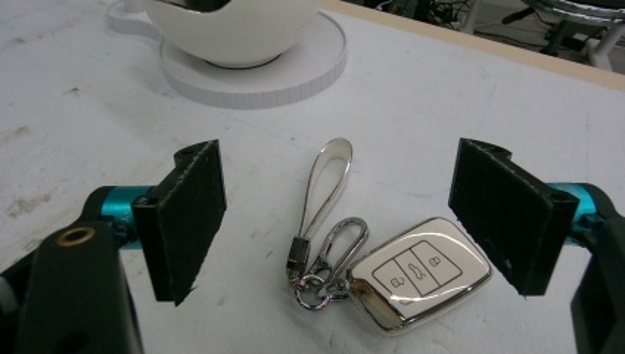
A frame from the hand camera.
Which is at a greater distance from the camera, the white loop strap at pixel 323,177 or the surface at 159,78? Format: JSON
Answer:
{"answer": "surface at 159,78"}
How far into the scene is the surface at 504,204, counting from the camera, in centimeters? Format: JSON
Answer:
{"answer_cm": 8.7}
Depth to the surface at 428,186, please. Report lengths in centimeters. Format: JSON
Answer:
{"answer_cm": 20.4}
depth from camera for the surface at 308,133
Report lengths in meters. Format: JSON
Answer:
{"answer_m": 0.233}
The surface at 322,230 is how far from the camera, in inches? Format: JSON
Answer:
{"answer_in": 7.2}
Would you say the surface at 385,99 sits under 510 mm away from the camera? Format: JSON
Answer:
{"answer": true}
